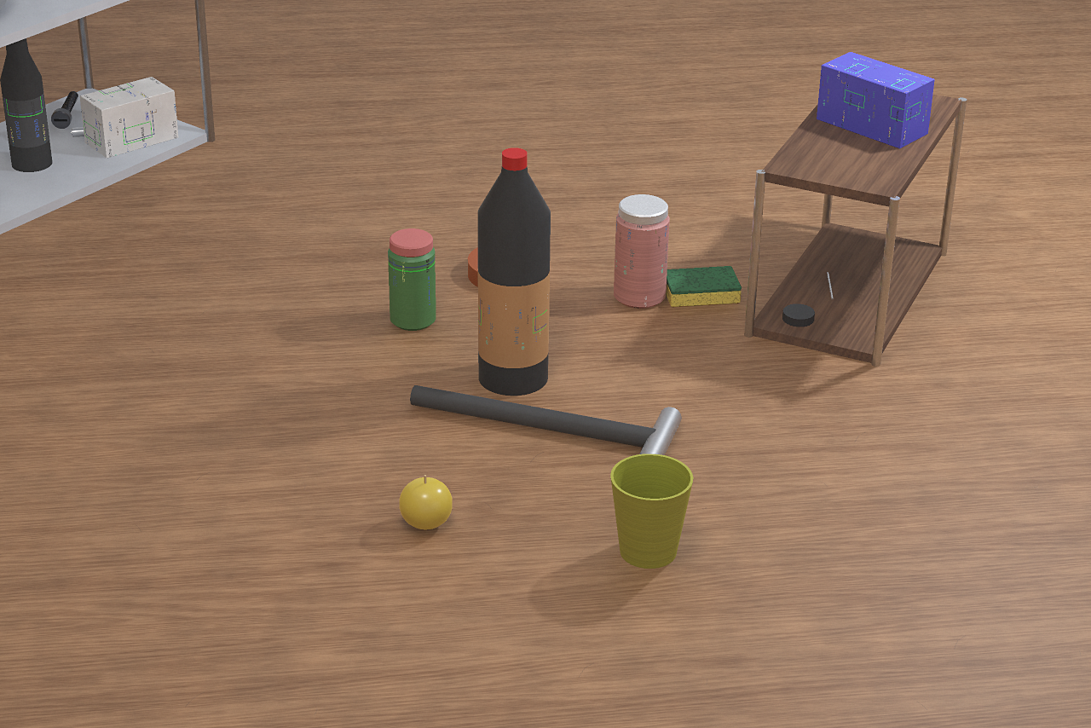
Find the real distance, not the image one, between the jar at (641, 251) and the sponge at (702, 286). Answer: ~0.11 metres.
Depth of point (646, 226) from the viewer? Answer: ~2.61 metres.
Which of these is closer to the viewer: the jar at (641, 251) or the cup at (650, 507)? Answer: The cup.
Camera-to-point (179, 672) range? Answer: ~2.02 metres.
